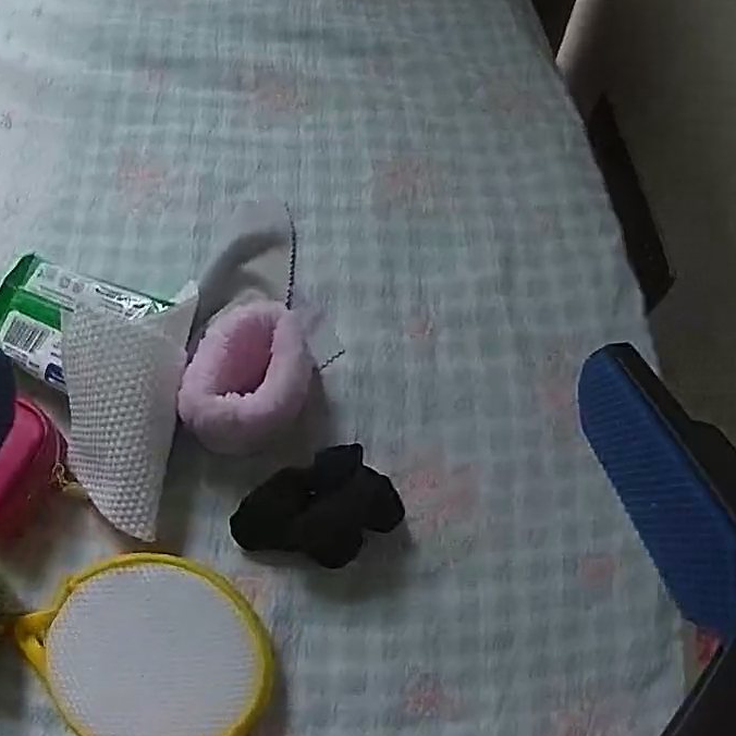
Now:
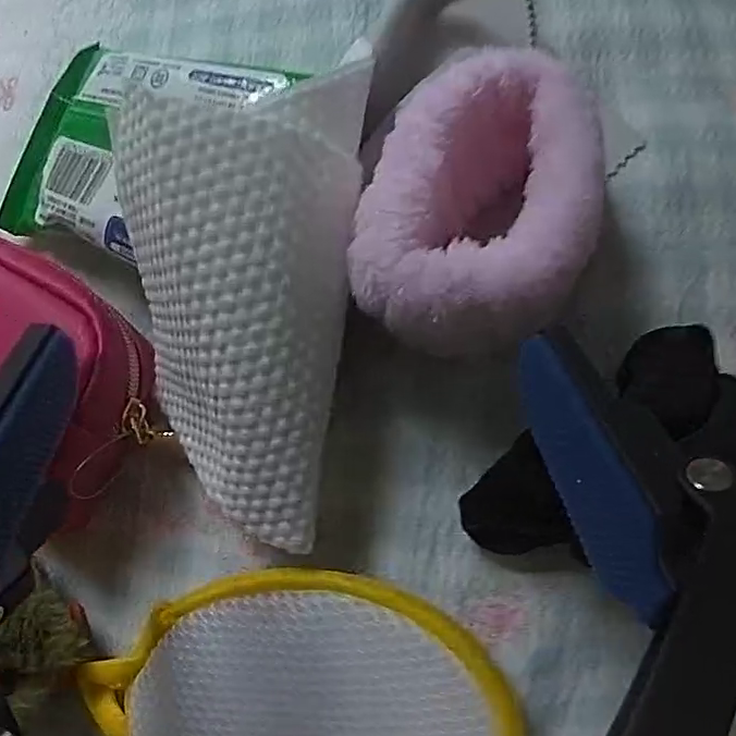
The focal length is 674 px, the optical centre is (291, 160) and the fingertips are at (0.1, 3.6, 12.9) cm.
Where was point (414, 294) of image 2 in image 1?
[207, 417]
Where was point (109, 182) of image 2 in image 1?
[47, 343]
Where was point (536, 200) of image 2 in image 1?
[269, 378]
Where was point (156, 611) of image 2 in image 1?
[66, 580]
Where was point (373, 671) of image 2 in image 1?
[188, 606]
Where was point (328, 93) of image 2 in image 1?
[173, 316]
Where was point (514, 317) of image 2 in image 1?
[256, 433]
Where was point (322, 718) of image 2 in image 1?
[161, 636]
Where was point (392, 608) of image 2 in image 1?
[200, 575]
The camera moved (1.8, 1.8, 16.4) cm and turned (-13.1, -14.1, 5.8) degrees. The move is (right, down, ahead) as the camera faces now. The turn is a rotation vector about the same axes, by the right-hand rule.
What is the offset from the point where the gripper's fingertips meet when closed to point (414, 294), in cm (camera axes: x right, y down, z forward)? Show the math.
In image 1: (207, 417)
Lens distortion: too large to triangulate
Depth by eye ≈ 13.5 cm
Right of the camera = (x − centre x) × depth / focal length = (414 − 291) × 13.5 / 674 = 2.5 cm
Down from the camera = (y − centre y) × depth / focal length = (294 − 160) × 13.5 / 674 = 2.7 cm
From the fingertips = (right, down, depth) − fingertips = (2.5, 2.7, 13.5) − (0.1, 3.6, 12.9) = (2.4, -0.9, 0.6) cm
Would closing now pinch that exact spot? maybe
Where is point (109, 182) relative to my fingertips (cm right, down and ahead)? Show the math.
In image 1: (47, 343)
Lens distortion: too large to triangulate
Depth by eye ≈ 19.3 cm
Right of the camera ≈ -5.4 cm
Down from the camera ≈ 0.7 cm
From the fingertips = (right, down, depth) − fingertips = (-5.4, 0.7, 19.3) − (0.1, 3.6, 12.9) = (-5.5, -2.9, 6.4) cm
Would closing now pinch that exact spot? no
